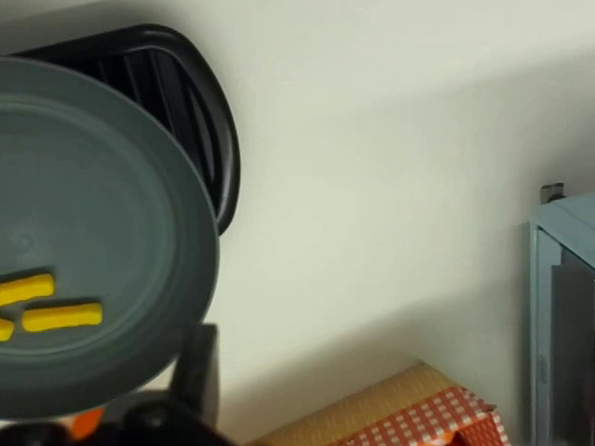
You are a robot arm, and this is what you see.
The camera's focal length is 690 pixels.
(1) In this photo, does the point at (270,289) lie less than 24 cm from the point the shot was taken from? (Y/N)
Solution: N.
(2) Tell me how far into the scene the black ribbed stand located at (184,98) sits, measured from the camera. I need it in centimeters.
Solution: 44.3 cm.
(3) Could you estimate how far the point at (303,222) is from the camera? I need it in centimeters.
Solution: 51.6 cm.
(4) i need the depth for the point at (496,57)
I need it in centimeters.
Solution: 49.7 cm.
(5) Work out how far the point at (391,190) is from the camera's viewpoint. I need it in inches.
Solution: 20.5 in.
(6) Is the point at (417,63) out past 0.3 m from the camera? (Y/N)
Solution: Y.
